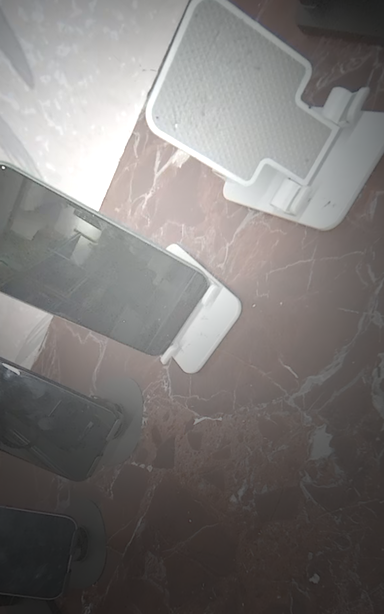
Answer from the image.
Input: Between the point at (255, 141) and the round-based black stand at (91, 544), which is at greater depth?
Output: the round-based black stand at (91, 544)
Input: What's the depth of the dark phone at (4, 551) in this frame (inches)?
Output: 12 inches
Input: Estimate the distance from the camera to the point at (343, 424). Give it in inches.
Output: 10 inches
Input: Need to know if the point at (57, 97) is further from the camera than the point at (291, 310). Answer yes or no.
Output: yes
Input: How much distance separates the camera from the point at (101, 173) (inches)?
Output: 22 inches
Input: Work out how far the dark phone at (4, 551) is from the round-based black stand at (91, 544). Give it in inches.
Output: 3 inches
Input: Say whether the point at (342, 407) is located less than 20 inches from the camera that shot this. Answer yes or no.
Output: yes
